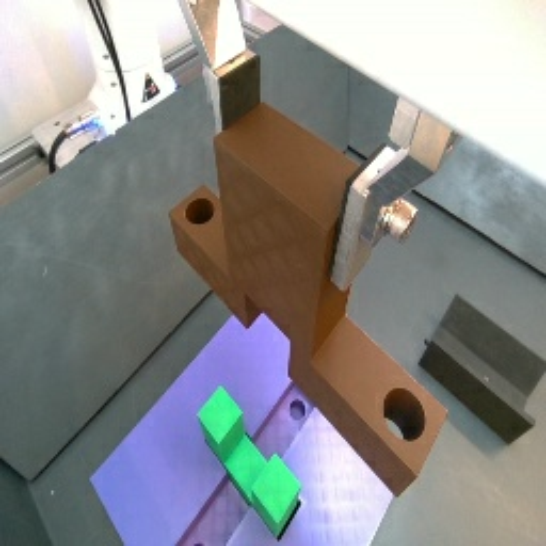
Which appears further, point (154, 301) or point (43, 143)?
point (43, 143)

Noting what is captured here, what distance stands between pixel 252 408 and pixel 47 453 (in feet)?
0.798

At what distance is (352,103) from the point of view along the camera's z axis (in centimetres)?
66.0

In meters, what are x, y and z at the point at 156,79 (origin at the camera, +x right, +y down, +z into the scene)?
(-0.191, -0.256, 0.578)

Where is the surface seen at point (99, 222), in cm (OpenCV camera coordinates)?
(-20.7, -4.9, 41.1)

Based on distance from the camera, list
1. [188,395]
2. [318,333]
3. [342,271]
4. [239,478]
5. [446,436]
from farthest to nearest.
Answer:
[446,436] → [188,395] → [239,478] → [318,333] → [342,271]

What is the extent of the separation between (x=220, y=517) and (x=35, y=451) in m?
0.224

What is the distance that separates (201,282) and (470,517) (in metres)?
0.391

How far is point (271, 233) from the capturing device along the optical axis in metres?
0.147

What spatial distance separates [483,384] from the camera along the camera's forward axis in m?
0.381

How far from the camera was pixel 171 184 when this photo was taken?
0.462 m

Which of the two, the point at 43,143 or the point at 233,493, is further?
the point at 43,143

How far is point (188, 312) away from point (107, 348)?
0.111 m

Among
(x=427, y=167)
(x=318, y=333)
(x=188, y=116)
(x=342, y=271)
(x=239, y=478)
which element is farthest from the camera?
(x=188, y=116)

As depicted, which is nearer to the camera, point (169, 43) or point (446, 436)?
point (446, 436)

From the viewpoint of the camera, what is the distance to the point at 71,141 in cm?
63.5

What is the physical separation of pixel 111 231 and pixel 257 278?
12.16 inches

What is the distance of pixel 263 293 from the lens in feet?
0.598

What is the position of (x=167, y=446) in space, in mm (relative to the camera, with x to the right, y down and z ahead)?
(-103, 134, 345)

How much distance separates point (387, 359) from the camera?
7.17 inches

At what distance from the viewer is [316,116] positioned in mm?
615

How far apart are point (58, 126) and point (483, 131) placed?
2.681 ft

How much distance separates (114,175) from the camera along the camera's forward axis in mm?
420
